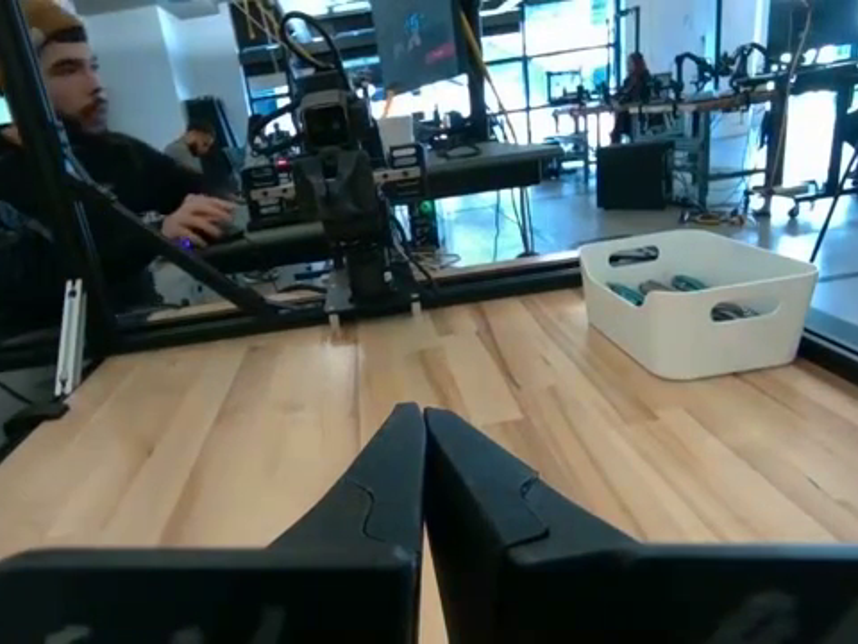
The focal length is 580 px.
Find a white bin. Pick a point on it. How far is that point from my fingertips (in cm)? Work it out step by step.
Where the fingertips would meet: at (427, 423), depth ≈ 10.9 cm
White bin: at (690, 347), depth ≈ 47.3 cm
Forward = object depth - fingertip depth = 47.3 - 10.9 = 36.4 cm
Right of the fingertips ≈ 25.2 cm
Down from the fingertips ≈ 0.1 cm
Total distance = sqrt(forward^2 + right^2 + down^2) = sqrt(36.4^2 + 25.2^2 + 0.1^2) = 44.3 cm
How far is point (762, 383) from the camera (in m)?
0.465
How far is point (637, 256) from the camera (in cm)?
63.8
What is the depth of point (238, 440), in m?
0.500
